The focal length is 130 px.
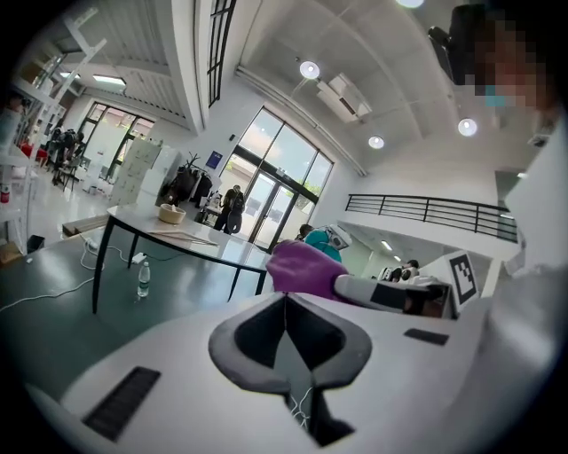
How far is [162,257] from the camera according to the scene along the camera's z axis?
5.345 feet

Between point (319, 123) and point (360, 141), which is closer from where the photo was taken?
point (319, 123)

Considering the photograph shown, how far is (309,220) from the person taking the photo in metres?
5.134

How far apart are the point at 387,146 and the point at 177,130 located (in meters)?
7.372

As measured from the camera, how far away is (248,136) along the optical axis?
3.757 m

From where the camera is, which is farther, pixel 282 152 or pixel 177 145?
pixel 282 152

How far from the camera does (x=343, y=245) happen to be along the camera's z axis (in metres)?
1.652

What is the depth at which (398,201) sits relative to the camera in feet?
12.374

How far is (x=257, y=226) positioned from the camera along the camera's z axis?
441.1 centimetres

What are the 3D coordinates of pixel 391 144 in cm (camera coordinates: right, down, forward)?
(435.4, -332.8, 395.3)

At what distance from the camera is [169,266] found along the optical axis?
5.414ft

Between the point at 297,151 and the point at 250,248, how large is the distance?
15.153ft

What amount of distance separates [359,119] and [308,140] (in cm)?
215.4

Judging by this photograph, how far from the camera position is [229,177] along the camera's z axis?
3.814 meters

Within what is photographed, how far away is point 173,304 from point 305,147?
18.905ft

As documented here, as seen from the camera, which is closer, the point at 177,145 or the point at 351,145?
the point at 177,145

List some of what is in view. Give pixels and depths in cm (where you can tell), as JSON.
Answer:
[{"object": "cloth", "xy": [300, 265], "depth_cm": 15.8}, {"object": "dark-legged table", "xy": [177, 235], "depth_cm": 67.5}, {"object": "bottle", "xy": [143, 277]}]

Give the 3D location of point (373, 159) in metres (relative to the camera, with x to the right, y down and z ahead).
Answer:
(4.138, -3.163, 5.050)
